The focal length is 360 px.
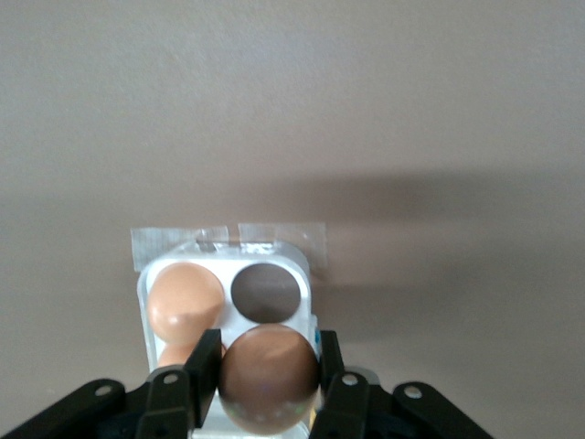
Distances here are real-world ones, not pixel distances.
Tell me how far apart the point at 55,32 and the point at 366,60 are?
0.602ft

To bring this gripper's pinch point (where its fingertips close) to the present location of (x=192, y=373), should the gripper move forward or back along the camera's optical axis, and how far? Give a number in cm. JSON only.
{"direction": "back", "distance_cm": 4.2}

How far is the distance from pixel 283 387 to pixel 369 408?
0.04 meters

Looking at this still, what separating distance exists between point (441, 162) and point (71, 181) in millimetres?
236

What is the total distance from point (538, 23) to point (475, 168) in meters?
0.08

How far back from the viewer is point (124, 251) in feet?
0.79

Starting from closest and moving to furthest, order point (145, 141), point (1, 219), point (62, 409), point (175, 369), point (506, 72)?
point (62, 409) → point (175, 369) → point (506, 72) → point (145, 141) → point (1, 219)

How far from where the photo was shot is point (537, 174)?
0.686 feet

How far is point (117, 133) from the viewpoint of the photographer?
22.0cm

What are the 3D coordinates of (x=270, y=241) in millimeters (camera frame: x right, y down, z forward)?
(-16, 14, 231)

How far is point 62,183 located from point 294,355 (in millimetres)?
192

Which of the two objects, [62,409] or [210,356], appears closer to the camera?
[62,409]

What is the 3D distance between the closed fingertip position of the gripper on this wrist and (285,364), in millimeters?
20

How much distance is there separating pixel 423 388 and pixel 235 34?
0.20 metres

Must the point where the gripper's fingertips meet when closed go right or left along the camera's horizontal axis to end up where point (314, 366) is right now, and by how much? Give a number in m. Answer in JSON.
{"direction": "right", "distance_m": 0.020}

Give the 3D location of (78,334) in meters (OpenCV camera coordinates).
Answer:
(-0.160, 0.084, 0.260)

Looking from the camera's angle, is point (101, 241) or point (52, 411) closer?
point (52, 411)

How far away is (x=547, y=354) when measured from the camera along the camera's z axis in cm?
23.7

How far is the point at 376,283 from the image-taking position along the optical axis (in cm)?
23.4

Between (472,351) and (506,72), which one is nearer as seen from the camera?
(506,72)

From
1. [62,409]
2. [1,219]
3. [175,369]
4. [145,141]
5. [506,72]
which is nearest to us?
[62,409]

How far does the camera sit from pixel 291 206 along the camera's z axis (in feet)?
0.74

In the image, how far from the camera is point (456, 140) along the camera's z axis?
0.681ft

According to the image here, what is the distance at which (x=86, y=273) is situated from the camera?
0.25m

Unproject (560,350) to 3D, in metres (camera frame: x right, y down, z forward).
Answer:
(0.179, 0.088, 0.236)

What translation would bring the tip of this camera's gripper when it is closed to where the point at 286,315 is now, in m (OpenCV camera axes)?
(0.006, -0.003, 0.046)

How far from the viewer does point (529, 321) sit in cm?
23.3
